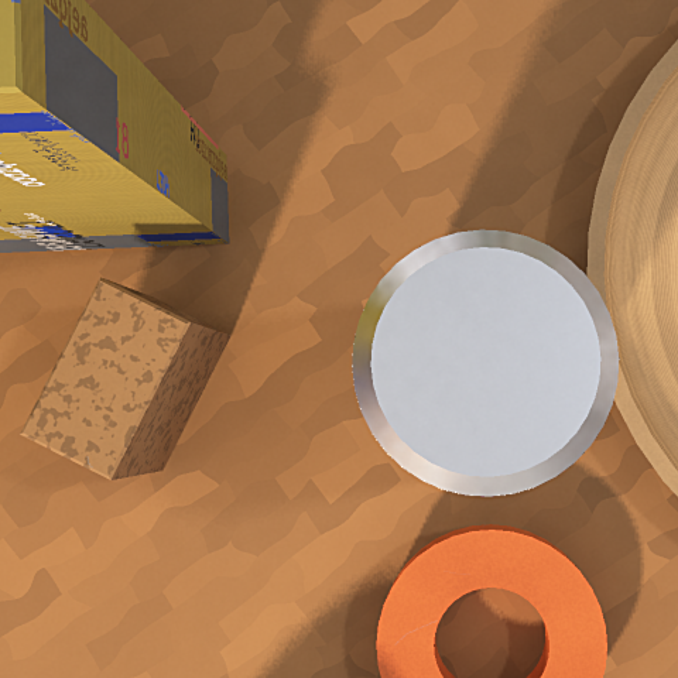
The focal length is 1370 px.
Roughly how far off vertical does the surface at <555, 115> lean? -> approximately 90 degrees
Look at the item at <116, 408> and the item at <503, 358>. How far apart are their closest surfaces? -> approximately 4.7cm
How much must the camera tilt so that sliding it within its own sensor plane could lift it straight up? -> approximately 84 degrees
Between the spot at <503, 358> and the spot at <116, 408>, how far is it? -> approximately 12.0cm
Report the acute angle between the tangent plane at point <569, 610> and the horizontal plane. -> approximately 0 degrees
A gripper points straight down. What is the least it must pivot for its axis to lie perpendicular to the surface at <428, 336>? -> approximately 0 degrees
